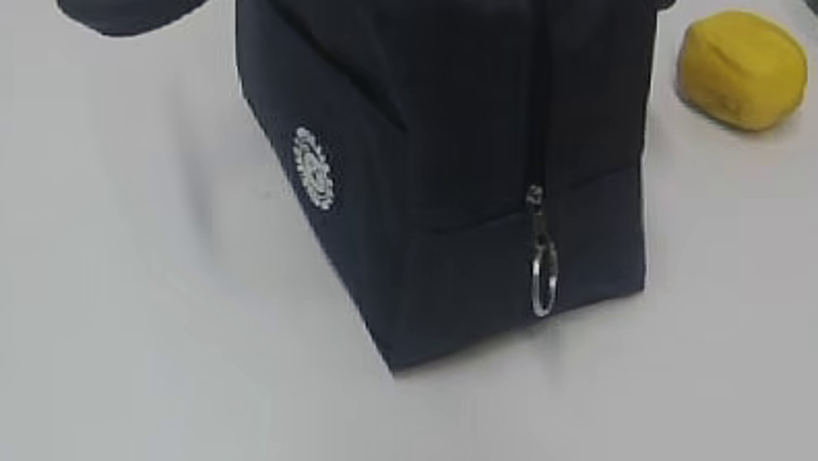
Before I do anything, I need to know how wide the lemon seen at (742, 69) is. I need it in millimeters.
69 mm.
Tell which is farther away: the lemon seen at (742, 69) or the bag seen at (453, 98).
The lemon.
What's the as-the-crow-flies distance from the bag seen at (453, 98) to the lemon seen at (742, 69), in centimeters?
22.4 cm.
